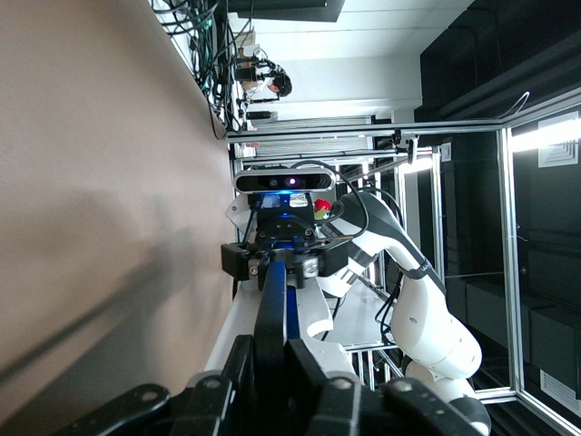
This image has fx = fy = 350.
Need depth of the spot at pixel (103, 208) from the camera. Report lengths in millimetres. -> Looks like 329mm.
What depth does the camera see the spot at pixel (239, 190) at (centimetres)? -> About 35.6cm.
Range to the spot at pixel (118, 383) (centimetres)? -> Its depth is about 33.1cm.
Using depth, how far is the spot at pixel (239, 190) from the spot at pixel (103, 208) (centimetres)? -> approx 12.9cm
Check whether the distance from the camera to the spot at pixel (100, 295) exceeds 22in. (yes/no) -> No.
